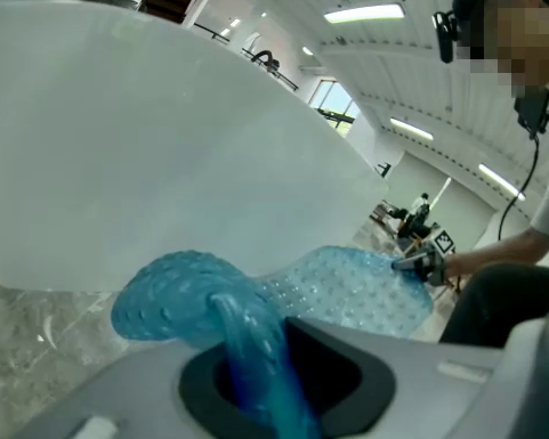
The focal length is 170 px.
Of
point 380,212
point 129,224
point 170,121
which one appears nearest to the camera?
point 170,121

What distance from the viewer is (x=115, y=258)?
28.3cm

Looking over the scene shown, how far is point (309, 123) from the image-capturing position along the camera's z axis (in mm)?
358

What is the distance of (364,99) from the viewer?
3.92 meters

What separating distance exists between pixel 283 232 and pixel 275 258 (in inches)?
4.65

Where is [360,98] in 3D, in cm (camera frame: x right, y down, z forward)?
(231.8, -336.0, 398.0)

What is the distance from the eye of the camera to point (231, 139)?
29.5 cm

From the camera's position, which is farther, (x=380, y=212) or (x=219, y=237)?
(x=380, y=212)

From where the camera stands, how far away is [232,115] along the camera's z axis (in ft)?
0.89

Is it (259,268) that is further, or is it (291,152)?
(259,268)

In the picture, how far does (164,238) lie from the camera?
1.084ft

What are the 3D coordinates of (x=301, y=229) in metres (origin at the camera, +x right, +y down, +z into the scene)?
(0.092, 0.034, 0.574)

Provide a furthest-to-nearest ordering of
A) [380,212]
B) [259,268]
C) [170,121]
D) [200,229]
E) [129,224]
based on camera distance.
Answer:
1. [380,212]
2. [259,268]
3. [200,229]
4. [129,224]
5. [170,121]

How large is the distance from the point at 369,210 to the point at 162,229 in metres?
0.85

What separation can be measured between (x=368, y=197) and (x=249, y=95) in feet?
2.11

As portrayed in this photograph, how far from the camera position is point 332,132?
404 millimetres

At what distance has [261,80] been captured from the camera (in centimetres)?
25.8

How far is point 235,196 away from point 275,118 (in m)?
0.18

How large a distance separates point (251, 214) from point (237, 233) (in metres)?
0.06

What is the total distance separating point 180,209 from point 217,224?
3.61 inches

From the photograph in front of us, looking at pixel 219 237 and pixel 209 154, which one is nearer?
pixel 209 154

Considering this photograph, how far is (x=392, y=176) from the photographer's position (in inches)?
200.07

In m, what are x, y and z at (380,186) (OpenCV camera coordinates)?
(0.483, -0.158, 0.717)
